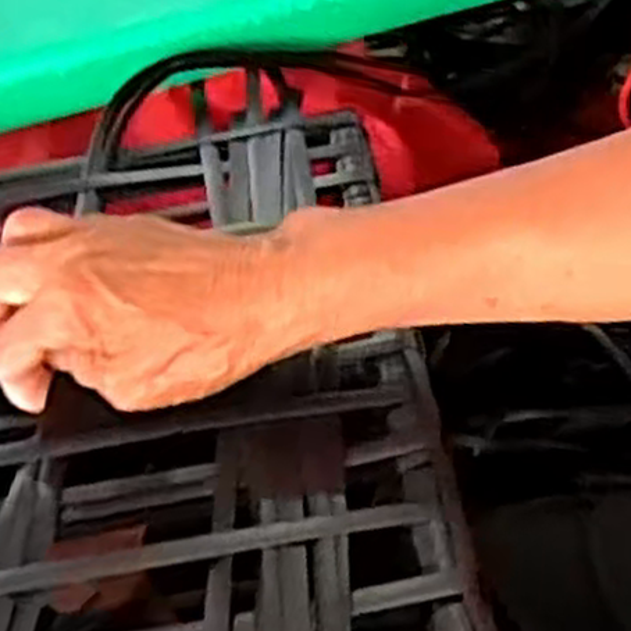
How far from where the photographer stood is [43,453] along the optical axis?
1.372 ft

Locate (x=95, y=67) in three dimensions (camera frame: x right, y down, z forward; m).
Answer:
(-0.119, -0.136, 0.608)

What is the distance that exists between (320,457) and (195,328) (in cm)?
6.5

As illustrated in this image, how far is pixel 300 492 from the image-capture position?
0.387 meters

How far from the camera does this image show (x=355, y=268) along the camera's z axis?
37.8cm

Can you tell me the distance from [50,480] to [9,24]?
32.1 cm

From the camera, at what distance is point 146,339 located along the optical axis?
39.2 cm

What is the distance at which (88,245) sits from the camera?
0.404 metres

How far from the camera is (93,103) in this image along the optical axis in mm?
614

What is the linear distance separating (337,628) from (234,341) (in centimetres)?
10.5

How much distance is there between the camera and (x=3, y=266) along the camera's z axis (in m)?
0.426

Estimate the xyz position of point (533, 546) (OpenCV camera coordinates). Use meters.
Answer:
(0.110, 0.117, 0.543)

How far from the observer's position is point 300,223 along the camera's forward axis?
0.402 meters

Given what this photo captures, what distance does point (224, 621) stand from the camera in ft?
1.179

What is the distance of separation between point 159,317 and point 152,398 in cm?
3.4

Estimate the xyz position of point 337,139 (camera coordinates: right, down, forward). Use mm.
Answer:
(11, -88, 543)

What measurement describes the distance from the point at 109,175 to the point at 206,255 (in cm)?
15.1
